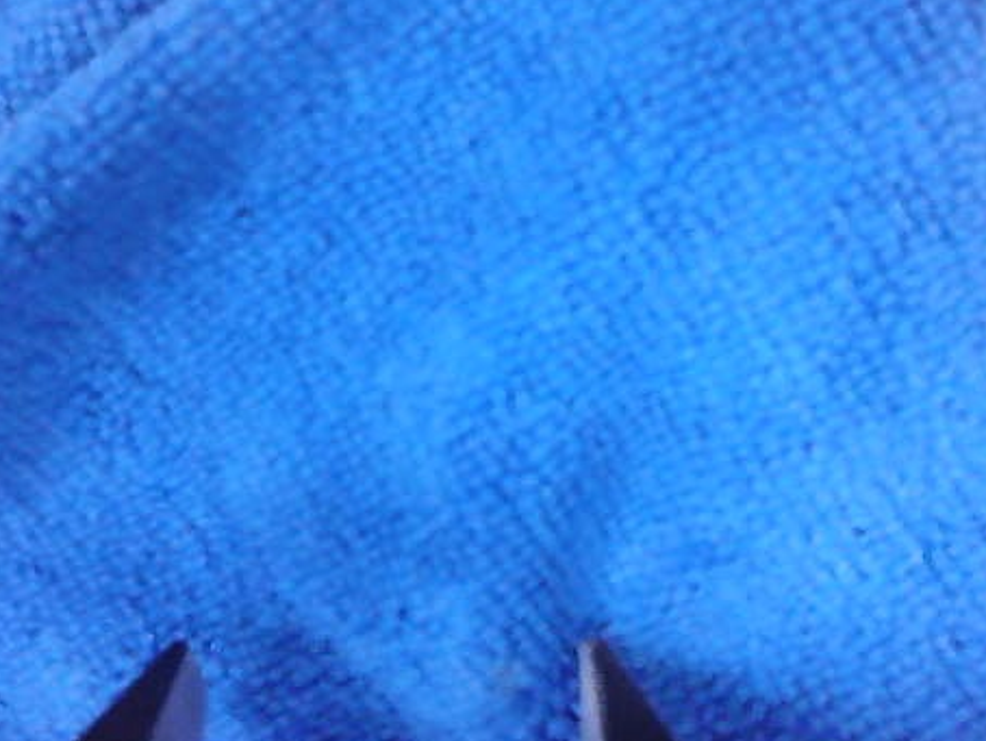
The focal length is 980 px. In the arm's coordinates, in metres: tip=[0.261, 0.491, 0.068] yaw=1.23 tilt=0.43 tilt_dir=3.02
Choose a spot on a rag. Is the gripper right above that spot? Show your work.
Rag: pixel (470, 248)
Going straight down, the gripper lands at: (413, 591)
Offset right in the picture ~ 0.006 m
Offset up in the picture ~ 0.038 m
Picture right, in the arm's axes = (cos(yaw), sin(yaw)) = (cos(1.23), sin(1.23)) = (0.334, 0.942)
Picture up, in the arm's axes = (-sin(yaw), cos(yaw)) = (-0.942, 0.334)
Move = offset right * picture right + offset up * picture up = 0.006 * (0.334, 0.942) + 0.038 * (-0.942, 0.334) = (-0.034, 0.018) m
Target = tip + move = (0.261, 0.491) + (-0.034, 0.018) = (0.227, 0.509) m
Length of the move = sqrt((-0.034)**2 + 0.018**2) = 0.038 m
Lined up (within 0.02 m)? 0.038 >= 0.02, so no
